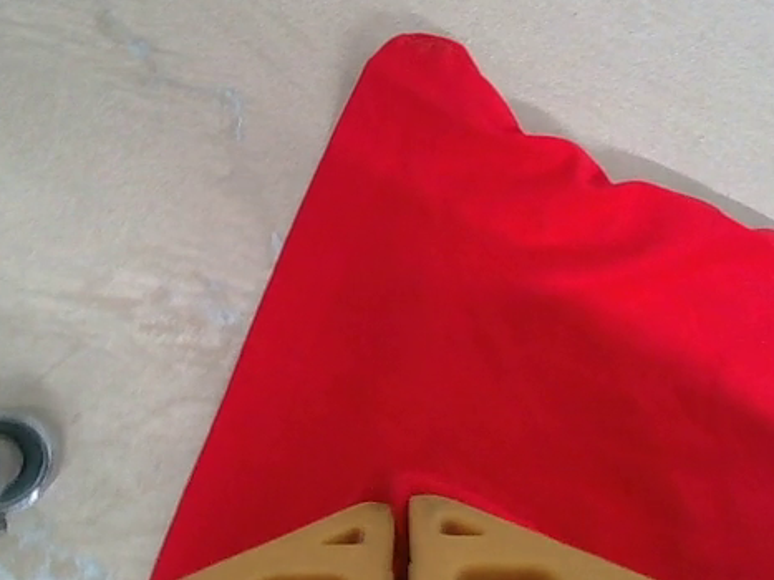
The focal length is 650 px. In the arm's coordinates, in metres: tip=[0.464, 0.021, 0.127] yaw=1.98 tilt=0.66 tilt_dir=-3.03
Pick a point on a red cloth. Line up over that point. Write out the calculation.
Red cloth: at (685, 393)
Going straight down, the gripper lands at: (320, 464)
Offset right in the picture ≈ 0.122 m
Offset up in the picture ≈ 0.021 m
Picture right, in the arm's axes = (cos(yaw), sin(yaw)) = (cos(1.98), sin(1.98)) = (-0.398, 0.917)
Picture up, in the arm's axes = (-sin(yaw), cos(yaw)) = (-0.917, -0.398)
Move = offset right * picture right + offset up * picture up = 0.122 * (-0.398, 0.917) + 0.021 * (-0.917, -0.398) = (-0.068, 0.104) m
Goal = tip + move = (0.464, 0.021) + (-0.068, 0.104) = (0.396, 0.125) m
Length of the move = sqrt((-0.068)^2 + 0.104^2) = 0.124 m
Lined up to begin with (within 0.02 m)? 0.124 >= 0.02, so no
